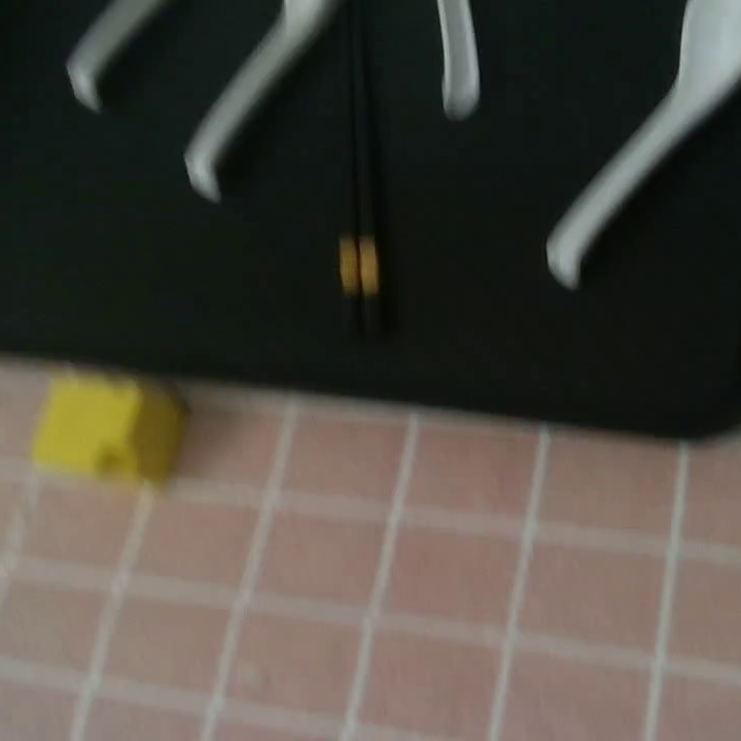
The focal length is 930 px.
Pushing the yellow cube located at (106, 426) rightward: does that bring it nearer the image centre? yes
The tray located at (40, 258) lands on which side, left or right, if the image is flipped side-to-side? right
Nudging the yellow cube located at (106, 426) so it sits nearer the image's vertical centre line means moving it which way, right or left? right
